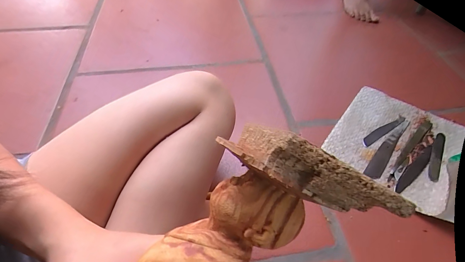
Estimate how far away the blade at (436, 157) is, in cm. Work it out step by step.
Edges: (441, 132), (431, 181)
True span ~ 9.9 cm
Span in the image = sqrt((441 - 431)**2 + (181 - 132)**2) = 50 px
Focal length ~ 270 px
Depth = focal length * true span / span in the image = 270 * 9.9 / 50 = 53.5 cm
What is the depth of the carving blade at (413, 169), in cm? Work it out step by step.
Edges: (431, 147), (394, 189)
True span ~ 10.9 cm
Span in the image = sqrt((431 - 394)**2 + (189 - 147)**2) = 56 px
Depth = focal length * true span / span in the image = 270 * 10.9 / 56 = 52.6 cm
